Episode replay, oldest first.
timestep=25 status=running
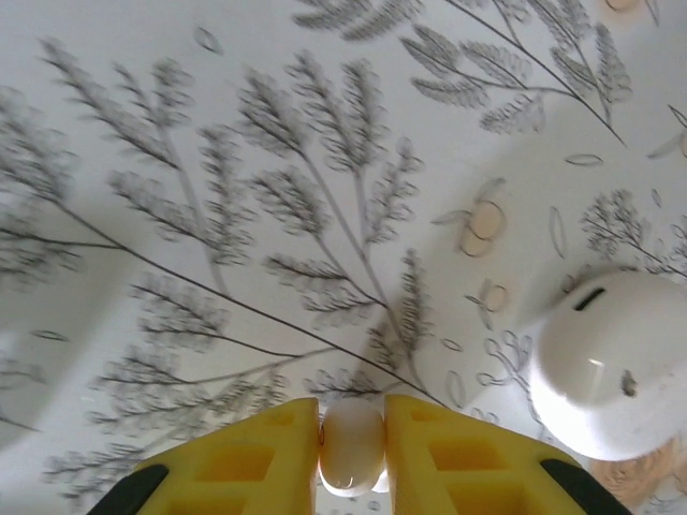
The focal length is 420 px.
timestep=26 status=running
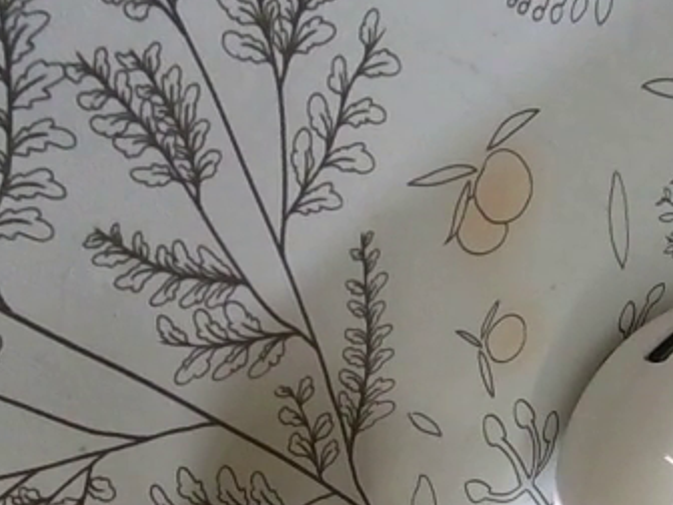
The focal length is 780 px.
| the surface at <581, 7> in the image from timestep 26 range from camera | 10 cm. |
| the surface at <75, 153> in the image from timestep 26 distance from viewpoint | 7 cm. |
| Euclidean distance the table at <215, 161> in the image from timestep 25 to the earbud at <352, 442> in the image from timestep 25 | 6 cm. |
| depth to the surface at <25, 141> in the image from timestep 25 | 7 cm. |
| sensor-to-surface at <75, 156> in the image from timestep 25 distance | 7 cm. |
